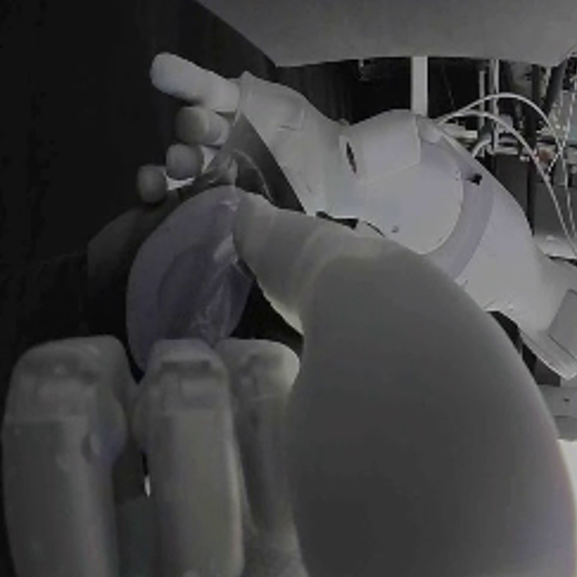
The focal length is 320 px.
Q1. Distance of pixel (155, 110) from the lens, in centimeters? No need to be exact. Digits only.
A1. 73

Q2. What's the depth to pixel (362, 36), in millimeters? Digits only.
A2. 504

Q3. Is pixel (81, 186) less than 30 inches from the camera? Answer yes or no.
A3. Yes.

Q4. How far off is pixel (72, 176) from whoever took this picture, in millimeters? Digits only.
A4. 543

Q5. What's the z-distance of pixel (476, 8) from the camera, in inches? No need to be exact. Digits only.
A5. 14

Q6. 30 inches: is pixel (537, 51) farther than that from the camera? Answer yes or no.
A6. No.

